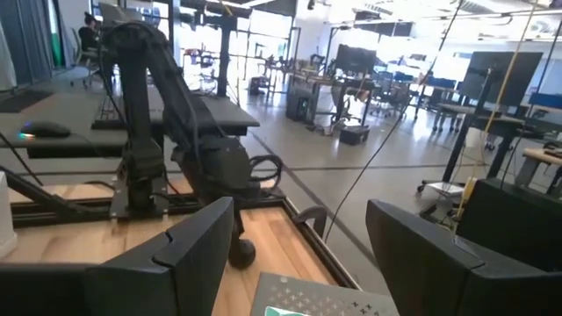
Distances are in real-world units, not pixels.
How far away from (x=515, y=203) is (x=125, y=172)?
2.38m

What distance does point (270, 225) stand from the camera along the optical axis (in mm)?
719

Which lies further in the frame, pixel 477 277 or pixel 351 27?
pixel 351 27

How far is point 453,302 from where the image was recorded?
6.2 cm

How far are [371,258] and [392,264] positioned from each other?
6.988 feet

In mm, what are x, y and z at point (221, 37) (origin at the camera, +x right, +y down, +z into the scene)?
(-270, -579, 1342)

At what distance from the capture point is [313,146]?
428.7 cm

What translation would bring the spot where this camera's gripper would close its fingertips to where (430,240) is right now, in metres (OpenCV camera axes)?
(0.027, 0.002, -0.039)

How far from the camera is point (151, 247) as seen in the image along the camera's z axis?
6.6 cm

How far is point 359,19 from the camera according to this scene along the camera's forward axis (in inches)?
202.16

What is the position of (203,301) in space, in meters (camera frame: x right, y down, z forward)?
(-0.021, 0.039, 0.077)

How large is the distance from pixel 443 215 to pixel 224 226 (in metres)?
3.00

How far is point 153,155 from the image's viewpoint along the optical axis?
0.63 metres

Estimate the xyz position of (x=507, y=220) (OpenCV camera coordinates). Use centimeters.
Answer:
(160.6, 42.8, 197.3)

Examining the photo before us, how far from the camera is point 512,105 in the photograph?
2.16 m

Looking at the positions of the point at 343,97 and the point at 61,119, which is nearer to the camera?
the point at 61,119

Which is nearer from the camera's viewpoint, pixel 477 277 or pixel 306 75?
pixel 477 277

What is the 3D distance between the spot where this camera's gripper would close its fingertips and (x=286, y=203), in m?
0.70

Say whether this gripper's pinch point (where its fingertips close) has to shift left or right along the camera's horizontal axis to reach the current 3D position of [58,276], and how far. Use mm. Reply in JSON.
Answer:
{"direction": "left", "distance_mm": 37}

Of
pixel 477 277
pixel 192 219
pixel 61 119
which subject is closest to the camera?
pixel 477 277

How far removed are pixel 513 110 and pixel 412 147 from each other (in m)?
2.59

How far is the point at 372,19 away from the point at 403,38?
640 millimetres

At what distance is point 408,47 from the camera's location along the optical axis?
5034 mm

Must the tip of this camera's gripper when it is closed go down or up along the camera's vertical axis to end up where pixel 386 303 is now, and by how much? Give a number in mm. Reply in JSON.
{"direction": "down", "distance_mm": 151}

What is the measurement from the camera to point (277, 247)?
25.29 inches

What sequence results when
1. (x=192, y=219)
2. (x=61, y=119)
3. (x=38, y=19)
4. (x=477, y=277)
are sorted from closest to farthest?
(x=477, y=277)
(x=192, y=219)
(x=61, y=119)
(x=38, y=19)

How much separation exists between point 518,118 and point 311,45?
3.82 metres
